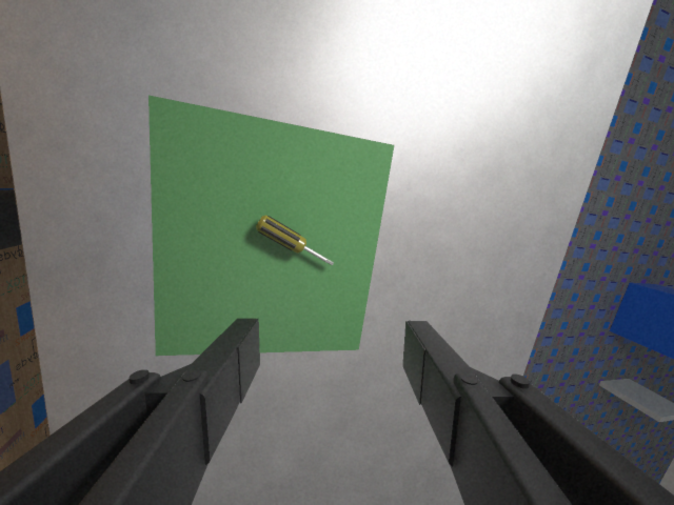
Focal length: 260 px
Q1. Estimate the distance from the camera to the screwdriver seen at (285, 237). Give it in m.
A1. 0.277 m

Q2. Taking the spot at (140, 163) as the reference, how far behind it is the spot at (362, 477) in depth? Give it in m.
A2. 0.182 m

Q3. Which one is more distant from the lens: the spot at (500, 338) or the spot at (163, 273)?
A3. the spot at (500, 338)

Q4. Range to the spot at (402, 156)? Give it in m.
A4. 0.306 m

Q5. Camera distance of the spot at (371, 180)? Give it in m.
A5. 0.304 m

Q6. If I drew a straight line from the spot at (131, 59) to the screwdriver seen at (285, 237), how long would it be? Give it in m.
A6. 0.205 m

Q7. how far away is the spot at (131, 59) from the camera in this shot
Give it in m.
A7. 0.226 m

